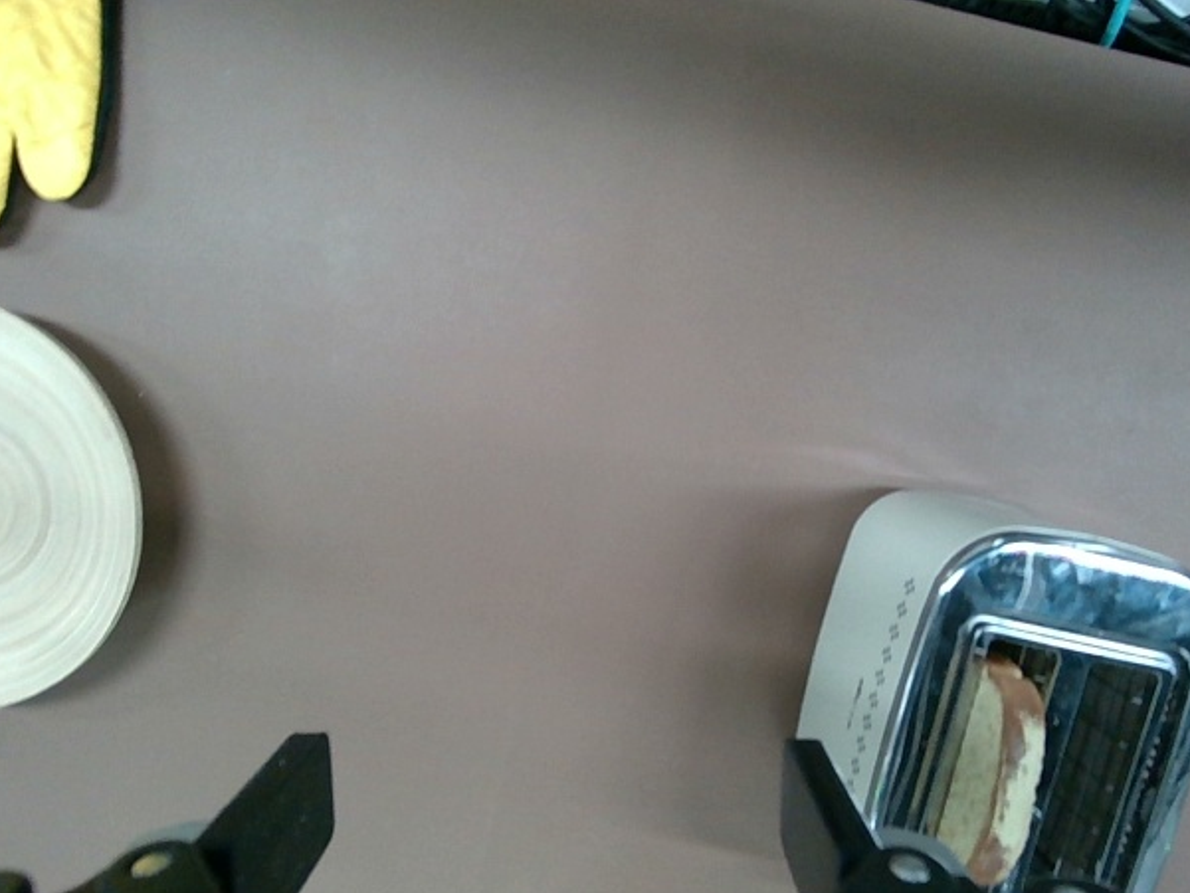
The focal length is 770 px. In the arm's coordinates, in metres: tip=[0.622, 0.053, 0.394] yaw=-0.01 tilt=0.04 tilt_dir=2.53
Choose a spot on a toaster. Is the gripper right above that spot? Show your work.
Toaster: at (951, 581)
Going straight down, the gripper lands at: (614, 509)
Offset right in the picture: about 0.172 m
Offset up in the picture: about -0.012 m
Picture right, in the arm's axes = (cos(yaw), sin(yaw)) = (cos(-0.01), sin(-0.01)) = (1.000, -0.010)
Picture up, in the arm's axes = (-sin(yaw), cos(yaw)) = (0.010, 1.000)
Move = offset right * picture right + offset up * picture up = 0.172 * (1.000, -0.010) + (-0.012) * (0.010, 1.000) = (0.172, -0.014) m
New position = tip + move = (0.622, 0.053) + (0.172, -0.014) = (0.794, 0.039) m
Distance to move = sqrt(0.172^2 + (-0.014)^2) = 0.173 m
Lined up (within 0.02 m)? 0.173 >= 0.02, so no
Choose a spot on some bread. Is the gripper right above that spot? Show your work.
Bread: at (987, 818)
Going straight down, the gripper lands at: (614, 509)
Offset right in the picture: about 0.174 m
Offset up in the picture: about -0.113 m
Picture right, in the arm's axes = (cos(yaw), sin(yaw)) = (cos(-0.01), sin(-0.01)) = (1.000, -0.010)
Picture up, in the arm's axes = (-sin(yaw), cos(yaw)) = (0.010, 1.000)
Move = offset right * picture right + offset up * picture up = 0.174 * (1.000, -0.010) + (-0.113) * (0.010, 1.000) = (0.173, -0.115) m
New position = tip + move = (0.622, 0.053) + (0.173, -0.115) = (0.795, -0.062) m
Distance to move = sqrt(0.173^2 + (-0.115)^2) = 0.208 m
Lined up (within 0.02 m)? 0.208 >= 0.02, so no
